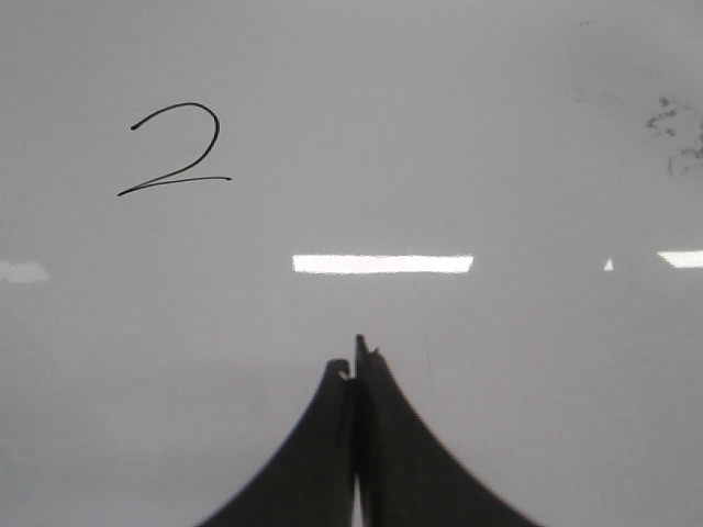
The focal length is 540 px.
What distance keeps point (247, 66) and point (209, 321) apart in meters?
0.182

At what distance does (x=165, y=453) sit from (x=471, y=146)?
29.0 cm

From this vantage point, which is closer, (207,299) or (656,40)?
(207,299)

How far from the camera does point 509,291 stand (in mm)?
364

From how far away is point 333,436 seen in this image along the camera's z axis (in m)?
0.082

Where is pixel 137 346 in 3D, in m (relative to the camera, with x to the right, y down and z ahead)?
(-0.138, 0.063, 0.357)

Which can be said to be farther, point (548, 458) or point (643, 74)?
point (643, 74)

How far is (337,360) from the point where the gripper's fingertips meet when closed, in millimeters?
236

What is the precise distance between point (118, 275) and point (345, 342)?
158 mm

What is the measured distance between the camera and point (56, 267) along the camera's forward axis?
36.2 centimetres

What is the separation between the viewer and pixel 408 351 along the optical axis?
1.177 ft

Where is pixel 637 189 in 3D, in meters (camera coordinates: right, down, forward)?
(0.200, -0.043, 0.378)

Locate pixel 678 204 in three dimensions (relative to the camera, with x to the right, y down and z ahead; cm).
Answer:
(22.8, -3.2, 37.7)

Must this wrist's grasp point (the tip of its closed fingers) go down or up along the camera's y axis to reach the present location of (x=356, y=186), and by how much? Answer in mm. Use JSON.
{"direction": "up", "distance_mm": 77}

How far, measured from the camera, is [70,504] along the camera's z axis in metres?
0.348

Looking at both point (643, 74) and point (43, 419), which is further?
point (643, 74)

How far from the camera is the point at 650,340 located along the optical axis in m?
0.361

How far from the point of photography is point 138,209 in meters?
0.369

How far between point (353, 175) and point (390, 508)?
12.71 inches

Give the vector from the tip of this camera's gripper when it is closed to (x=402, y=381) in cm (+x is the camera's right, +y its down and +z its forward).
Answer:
(3.3, 5.4, 24.1)

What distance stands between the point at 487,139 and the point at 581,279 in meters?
0.115

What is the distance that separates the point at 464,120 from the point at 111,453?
12.80 inches

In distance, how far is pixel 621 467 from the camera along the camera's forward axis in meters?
0.353

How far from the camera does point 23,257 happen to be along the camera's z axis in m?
0.363

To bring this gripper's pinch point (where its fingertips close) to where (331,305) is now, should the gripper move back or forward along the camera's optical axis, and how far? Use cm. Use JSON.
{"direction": "forward", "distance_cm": 24.5}
